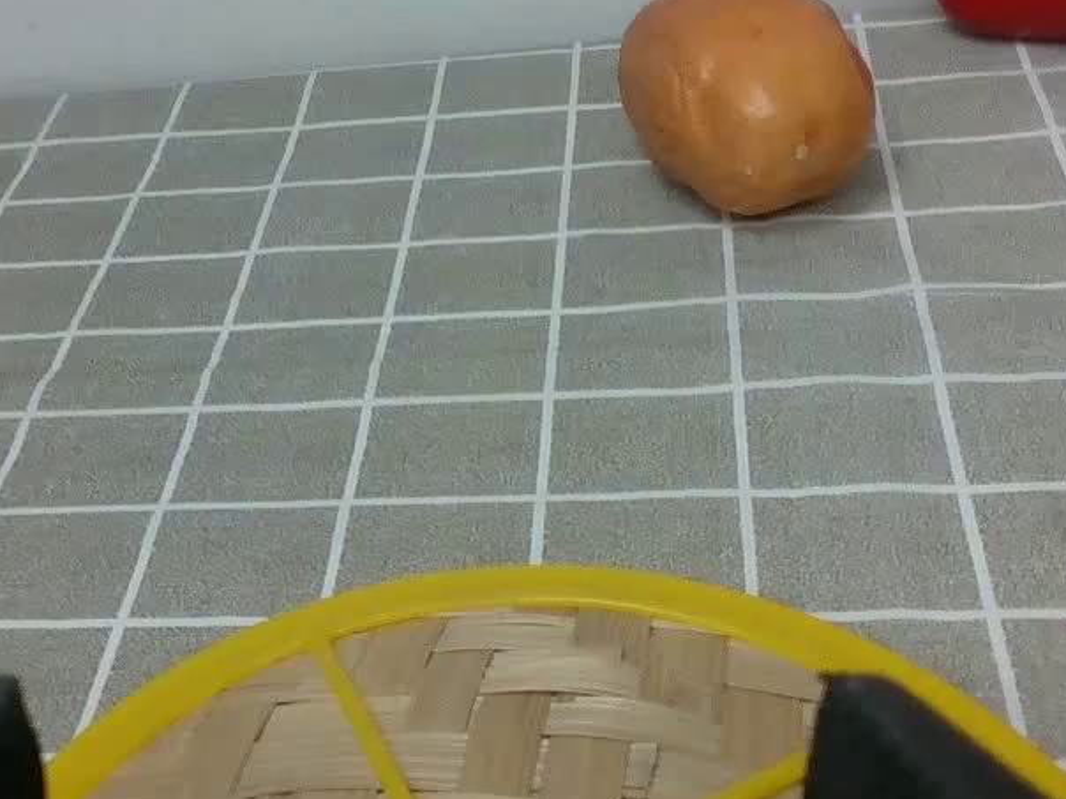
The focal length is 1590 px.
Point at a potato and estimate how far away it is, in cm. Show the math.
Location: (747, 90)
Edges: (640, 147), (853, 41)
Span in the image = sqrt((853 - 640)^2 + (147 - 41)^2) = 238 px
Real span ≈ 6.7 cm
Distance from the camera = focal length * real span / span in the image = 1590 * 6.7 / 238 = 44.8 cm
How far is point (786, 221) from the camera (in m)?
0.473
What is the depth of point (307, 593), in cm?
37.7
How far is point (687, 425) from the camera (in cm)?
40.4
